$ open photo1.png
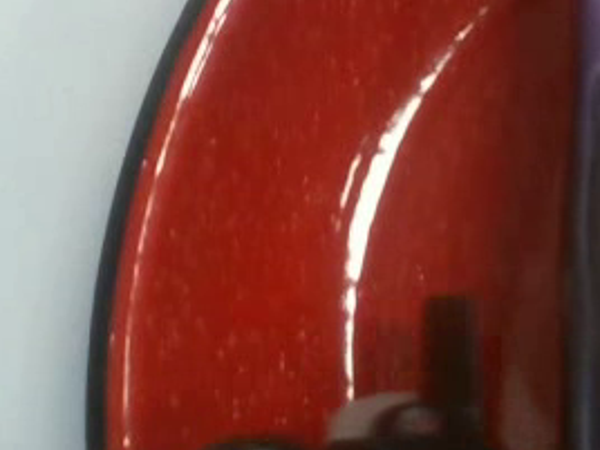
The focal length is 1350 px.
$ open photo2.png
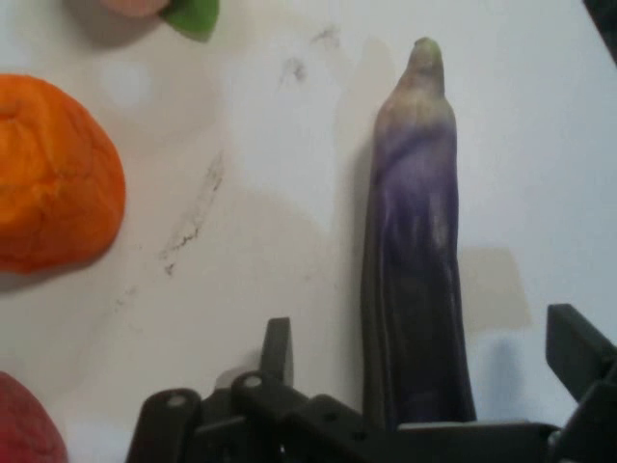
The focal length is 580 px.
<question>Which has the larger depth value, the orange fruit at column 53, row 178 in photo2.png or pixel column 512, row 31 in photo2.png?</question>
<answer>pixel column 512, row 31 in photo2.png</answer>
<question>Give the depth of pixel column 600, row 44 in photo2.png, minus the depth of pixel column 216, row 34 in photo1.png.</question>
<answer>4.6 centimeters</answer>
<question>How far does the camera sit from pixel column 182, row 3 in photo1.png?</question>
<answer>roughly 24.0 centimeters</answer>
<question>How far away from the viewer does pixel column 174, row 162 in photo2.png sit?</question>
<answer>roughly 22.8 centimeters</answer>
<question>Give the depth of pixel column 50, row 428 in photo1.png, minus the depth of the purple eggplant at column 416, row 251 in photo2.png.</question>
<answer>3.4 centimeters</answer>
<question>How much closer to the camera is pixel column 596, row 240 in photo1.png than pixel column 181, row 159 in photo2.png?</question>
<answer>3.8 centimeters</answer>
